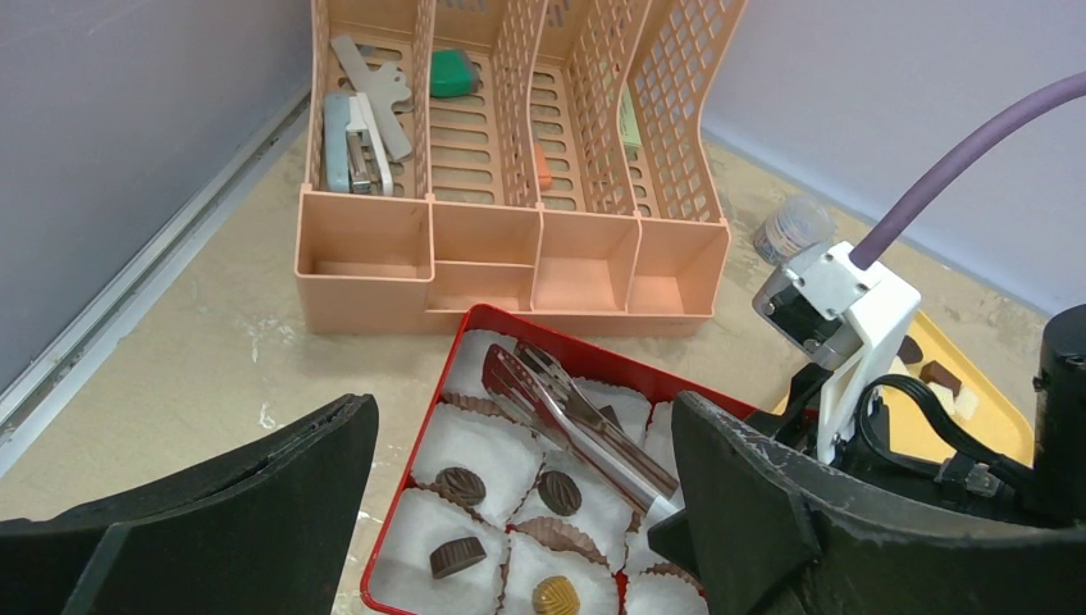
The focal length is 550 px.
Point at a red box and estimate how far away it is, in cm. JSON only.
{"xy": [589, 361], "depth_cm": 41.5}
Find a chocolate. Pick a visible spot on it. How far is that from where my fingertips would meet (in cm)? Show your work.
Where the fingertips would meet: at (522, 406), depth ~ 14.8 cm
Chocolate: at (457, 554), depth ~ 34.9 cm
Ahead = object depth - fingertip depth = 34.9 - 14.8 = 20.1 cm
Right of the fingertips ~ -5.2 cm
Down from the fingertips ~ 12.9 cm
Total distance = sqrt(ahead**2 + right**2 + down**2) = sqrt(20.1**2 + (-5.2)**2 + 12.9**2) = 24.4 cm
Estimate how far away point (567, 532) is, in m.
0.378
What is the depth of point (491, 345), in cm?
41.1
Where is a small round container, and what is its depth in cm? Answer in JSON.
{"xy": [797, 227], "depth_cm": 54.5}
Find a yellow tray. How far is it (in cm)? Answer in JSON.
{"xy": [996, 426], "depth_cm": 56.6}
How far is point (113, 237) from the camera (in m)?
0.391
